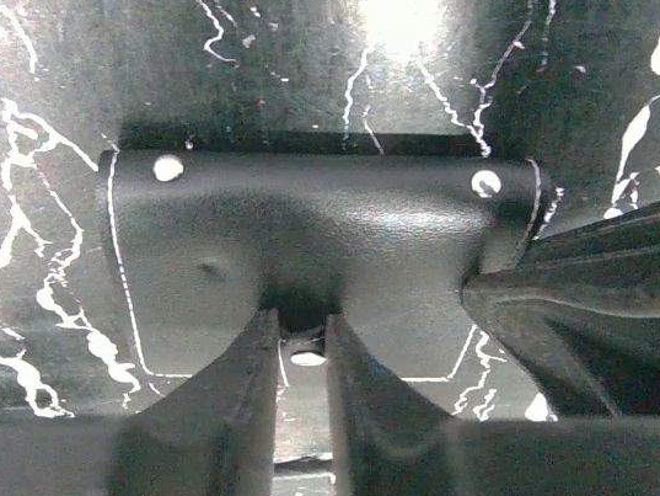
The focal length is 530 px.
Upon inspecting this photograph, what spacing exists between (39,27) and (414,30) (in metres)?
0.077

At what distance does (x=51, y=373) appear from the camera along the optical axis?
0.604ft

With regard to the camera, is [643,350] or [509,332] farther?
[509,332]

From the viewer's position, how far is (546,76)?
0.123m

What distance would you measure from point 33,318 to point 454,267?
0.130m

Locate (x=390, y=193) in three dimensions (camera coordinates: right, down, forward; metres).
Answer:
(0.014, -0.013, 0.126)

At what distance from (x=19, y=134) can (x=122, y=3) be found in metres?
0.042

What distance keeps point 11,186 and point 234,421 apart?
9.6 cm

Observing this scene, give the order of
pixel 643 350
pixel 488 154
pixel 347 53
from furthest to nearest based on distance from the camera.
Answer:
pixel 488 154
pixel 347 53
pixel 643 350

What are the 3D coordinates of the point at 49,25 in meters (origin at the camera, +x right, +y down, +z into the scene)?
(-0.057, -0.045, 0.106)

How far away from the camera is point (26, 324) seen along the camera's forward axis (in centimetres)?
16.5

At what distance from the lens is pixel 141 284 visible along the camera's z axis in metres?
0.132

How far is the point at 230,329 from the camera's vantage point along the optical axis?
14.8cm

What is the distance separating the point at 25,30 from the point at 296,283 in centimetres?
8.3

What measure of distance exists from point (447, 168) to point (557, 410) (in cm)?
6.1

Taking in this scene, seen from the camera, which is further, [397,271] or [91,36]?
[397,271]

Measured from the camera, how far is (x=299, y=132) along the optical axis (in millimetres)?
127

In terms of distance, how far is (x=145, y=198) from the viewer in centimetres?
11.7

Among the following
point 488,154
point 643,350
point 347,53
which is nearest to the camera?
point 643,350

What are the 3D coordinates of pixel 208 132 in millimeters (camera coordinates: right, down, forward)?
(-29, -27, 125)

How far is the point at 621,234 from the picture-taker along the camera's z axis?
0.108 metres

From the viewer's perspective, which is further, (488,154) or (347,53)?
(488,154)

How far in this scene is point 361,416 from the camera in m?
0.077
